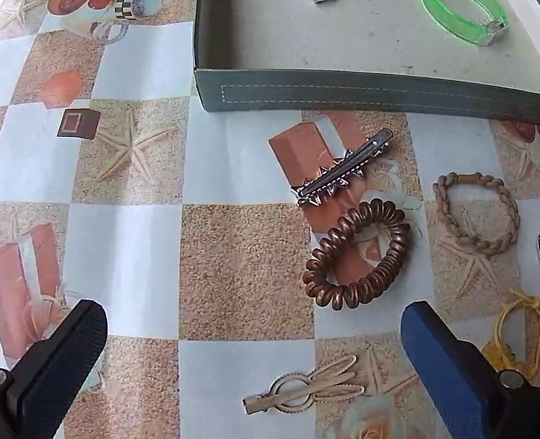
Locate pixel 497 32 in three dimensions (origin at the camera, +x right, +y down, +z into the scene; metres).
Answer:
(0.176, -0.139, 0.202)

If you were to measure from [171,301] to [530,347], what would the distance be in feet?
0.668

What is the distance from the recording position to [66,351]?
78 mm

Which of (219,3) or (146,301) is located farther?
(219,3)

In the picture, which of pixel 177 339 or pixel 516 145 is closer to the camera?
pixel 177 339

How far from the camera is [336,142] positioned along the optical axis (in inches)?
7.38

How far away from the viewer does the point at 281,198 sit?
17.7 centimetres

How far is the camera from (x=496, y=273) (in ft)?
0.556

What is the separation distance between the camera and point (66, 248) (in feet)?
0.529

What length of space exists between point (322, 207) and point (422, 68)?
0.396ft

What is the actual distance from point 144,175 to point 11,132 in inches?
3.90

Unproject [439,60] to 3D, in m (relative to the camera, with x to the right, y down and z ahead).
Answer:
(0.117, -0.106, 0.204)

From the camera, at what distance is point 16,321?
5.76 inches

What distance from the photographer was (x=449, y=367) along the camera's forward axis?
7.8 cm

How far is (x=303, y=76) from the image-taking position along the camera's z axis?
6.33 inches

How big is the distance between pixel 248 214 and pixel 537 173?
19.5 cm

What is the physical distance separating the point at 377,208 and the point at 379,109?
6.7 cm

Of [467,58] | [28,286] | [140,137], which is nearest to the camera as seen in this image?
[28,286]

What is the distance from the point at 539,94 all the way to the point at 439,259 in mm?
125

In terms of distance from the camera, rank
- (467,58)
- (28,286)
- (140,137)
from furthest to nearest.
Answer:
(467,58) > (140,137) > (28,286)

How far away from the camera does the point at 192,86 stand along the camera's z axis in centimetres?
19.4

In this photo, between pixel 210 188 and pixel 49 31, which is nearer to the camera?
pixel 210 188

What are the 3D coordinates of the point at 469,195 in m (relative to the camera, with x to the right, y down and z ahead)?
(0.115, -0.013, 0.182)
